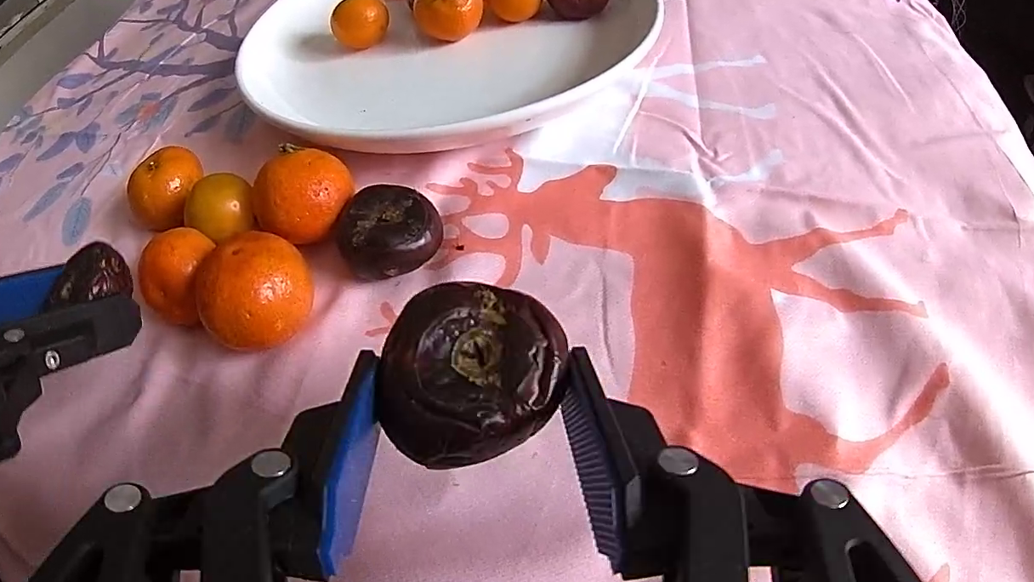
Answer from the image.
[request] How wide is the dark fruit @ column 472, row 361 where the fingers would close on it, in centimetres?
[reply] 3.9 centimetres
[request] The dark fruit @ column 472, row 361 from the white plate @ column 396, row 96, distance, in centimetres?
[reply] 19.8 centimetres
[request] Range to the dark fruit @ column 472, row 361, in centimetres?
[reply] 10.9 centimetres
